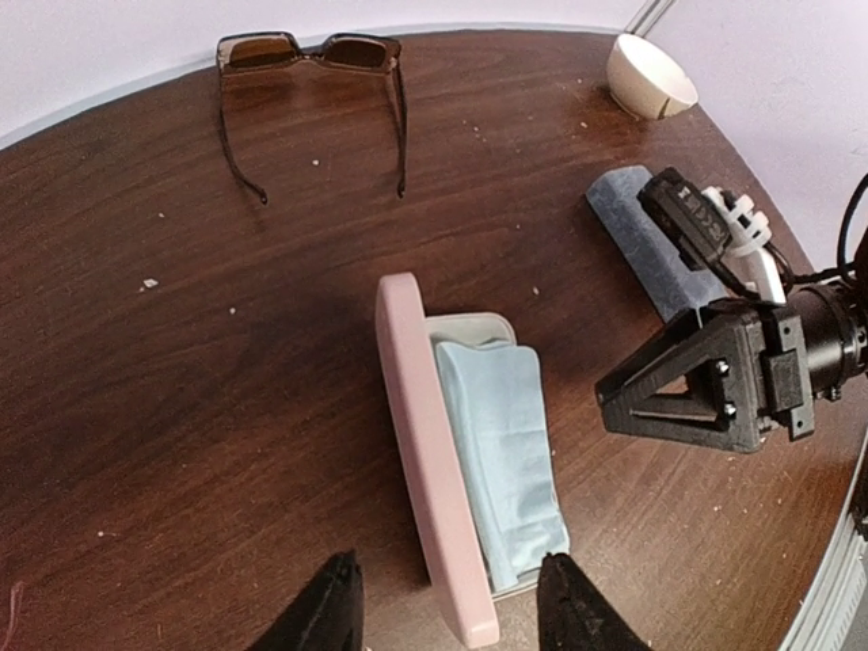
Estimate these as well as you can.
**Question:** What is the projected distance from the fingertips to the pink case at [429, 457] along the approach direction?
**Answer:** 7.0 cm

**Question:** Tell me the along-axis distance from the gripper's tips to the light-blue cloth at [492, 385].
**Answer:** 16.9 cm

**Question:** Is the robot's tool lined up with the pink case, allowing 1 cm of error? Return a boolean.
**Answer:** false

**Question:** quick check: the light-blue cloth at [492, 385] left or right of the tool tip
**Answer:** right

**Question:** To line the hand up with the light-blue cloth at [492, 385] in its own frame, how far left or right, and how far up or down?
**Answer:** right by 2.5 cm, then down by 4.8 cm

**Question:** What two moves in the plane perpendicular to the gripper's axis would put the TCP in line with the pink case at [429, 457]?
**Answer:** left by 0.8 cm, then down by 2.2 cm

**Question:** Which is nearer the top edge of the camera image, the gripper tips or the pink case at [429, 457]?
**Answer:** the pink case at [429, 457]

